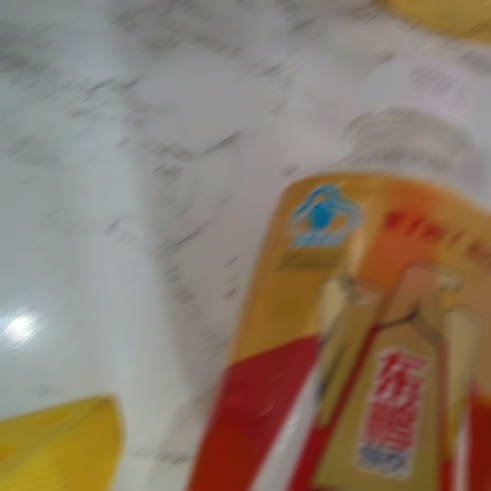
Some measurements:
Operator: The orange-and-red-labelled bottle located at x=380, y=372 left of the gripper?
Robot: no
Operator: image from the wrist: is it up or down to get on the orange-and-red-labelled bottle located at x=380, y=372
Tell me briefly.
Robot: That's a move up.
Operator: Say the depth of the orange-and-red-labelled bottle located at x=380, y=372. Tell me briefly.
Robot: I'd say 2.9 in.
